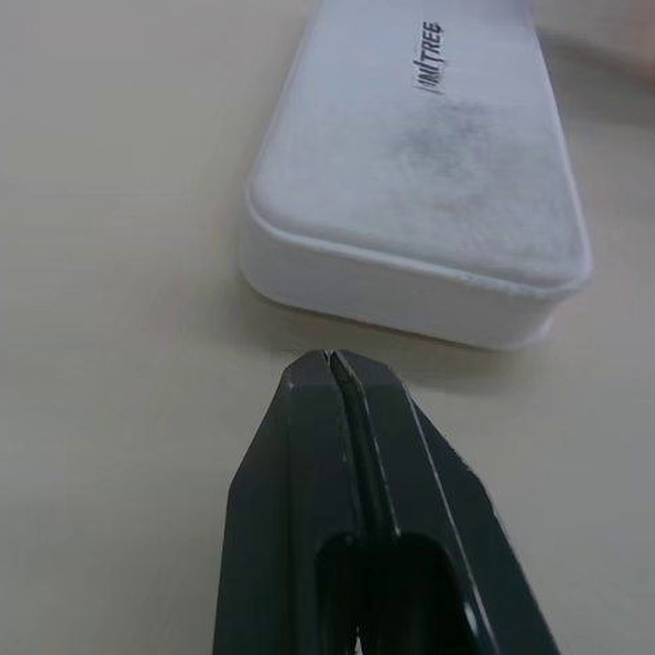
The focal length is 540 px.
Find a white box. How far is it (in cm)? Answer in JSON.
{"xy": [419, 179], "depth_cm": 12.1}
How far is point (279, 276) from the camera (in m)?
0.121
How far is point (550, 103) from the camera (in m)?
0.145
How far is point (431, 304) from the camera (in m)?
0.118
